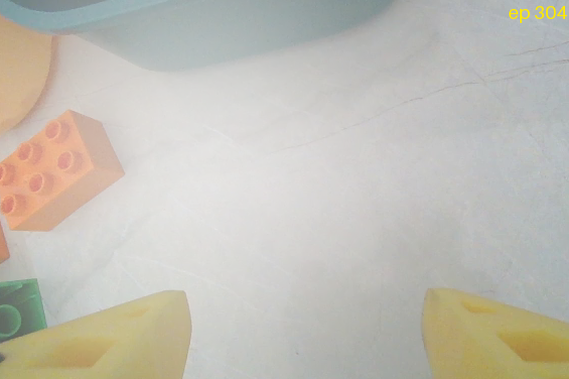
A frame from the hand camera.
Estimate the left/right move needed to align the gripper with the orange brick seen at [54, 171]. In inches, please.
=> 4.1 inches left.
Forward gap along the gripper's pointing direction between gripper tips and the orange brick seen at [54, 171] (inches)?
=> Still 3.1 inches.
